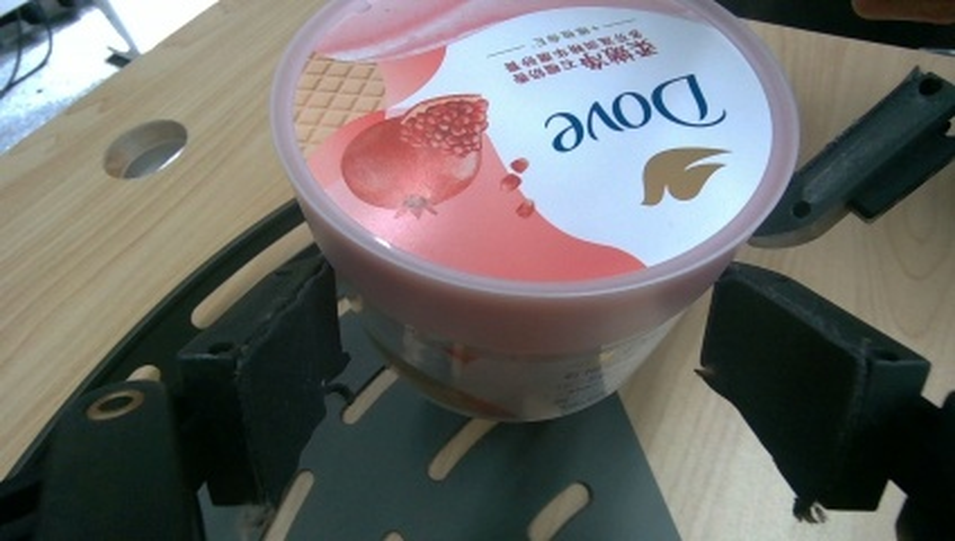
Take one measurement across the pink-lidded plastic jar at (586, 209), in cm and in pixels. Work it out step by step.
Physical size ≈ 6.8 cm
Opposite edges: (302, 209), (771, 209)
Size in pixels = 771 - 302 = 469 px
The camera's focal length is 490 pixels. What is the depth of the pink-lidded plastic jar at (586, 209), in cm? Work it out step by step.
Depth = focal length * physical size / size in pixels = 490 * 6.8 / 469 = 7.1 cm
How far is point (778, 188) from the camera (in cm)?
7.2
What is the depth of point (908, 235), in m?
0.21
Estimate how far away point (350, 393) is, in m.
0.19
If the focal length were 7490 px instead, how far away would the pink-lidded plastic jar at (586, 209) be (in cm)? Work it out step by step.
Depth = focal length * physical size / size in pixels = 7490 * 6.8 / 469 = 108.6 cm
